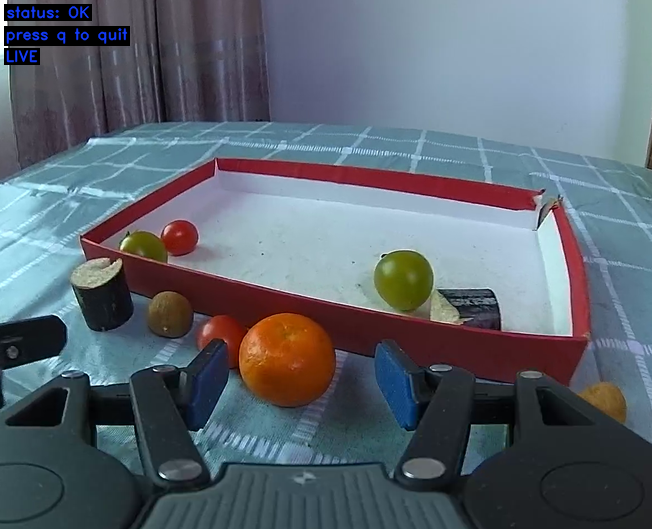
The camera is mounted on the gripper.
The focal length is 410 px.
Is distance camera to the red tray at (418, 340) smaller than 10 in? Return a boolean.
true
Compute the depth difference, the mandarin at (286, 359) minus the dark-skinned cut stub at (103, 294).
-1.6 in
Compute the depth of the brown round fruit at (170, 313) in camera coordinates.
8.4 in
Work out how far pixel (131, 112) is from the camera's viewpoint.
36.3 in
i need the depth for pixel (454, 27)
37.4 in
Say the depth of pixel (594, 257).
11.5 in
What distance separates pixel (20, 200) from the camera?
16.2 in
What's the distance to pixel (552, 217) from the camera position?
11.9 in
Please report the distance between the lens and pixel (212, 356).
4.4 in
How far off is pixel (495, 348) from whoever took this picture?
6.9 in
